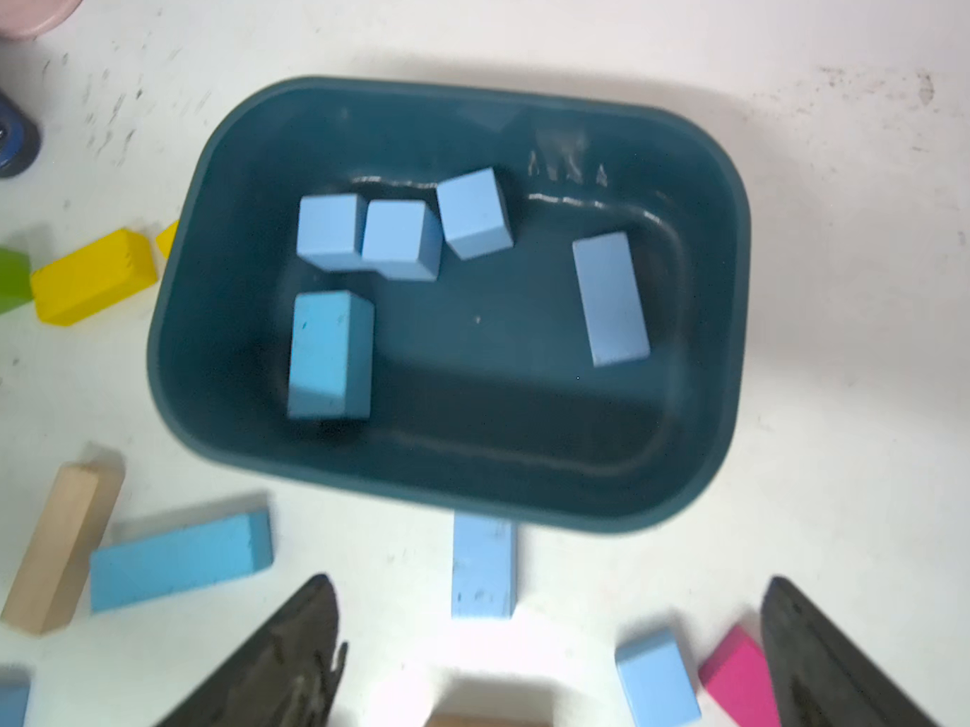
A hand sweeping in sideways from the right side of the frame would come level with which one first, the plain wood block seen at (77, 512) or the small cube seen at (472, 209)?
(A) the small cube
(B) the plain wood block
(A) the small cube
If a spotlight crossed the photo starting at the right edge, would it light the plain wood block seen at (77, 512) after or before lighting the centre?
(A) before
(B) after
(B) after
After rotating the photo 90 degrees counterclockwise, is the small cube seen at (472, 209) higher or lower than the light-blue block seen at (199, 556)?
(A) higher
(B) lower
(A) higher
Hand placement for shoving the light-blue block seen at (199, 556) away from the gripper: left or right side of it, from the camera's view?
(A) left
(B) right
(B) right
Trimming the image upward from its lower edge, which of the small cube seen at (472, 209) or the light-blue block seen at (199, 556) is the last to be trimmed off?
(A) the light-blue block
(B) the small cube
(B) the small cube
